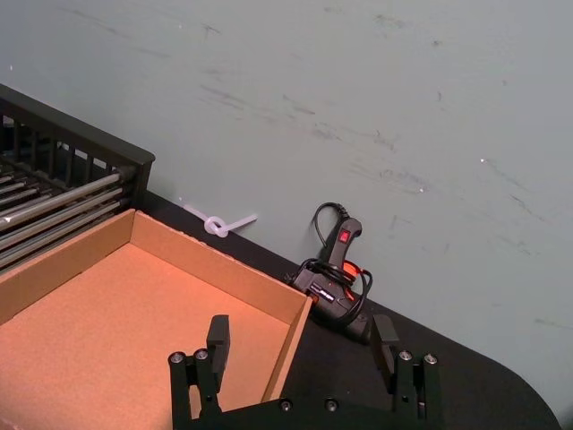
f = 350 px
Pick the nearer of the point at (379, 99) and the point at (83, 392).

the point at (83, 392)

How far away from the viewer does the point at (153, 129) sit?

17.3 inches

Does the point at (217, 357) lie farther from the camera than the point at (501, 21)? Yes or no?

no

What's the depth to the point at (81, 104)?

18.1 inches

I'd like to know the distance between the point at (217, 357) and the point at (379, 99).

11.4 inches

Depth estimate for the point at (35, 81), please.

18.6 inches

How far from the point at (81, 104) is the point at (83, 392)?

15.0 inches

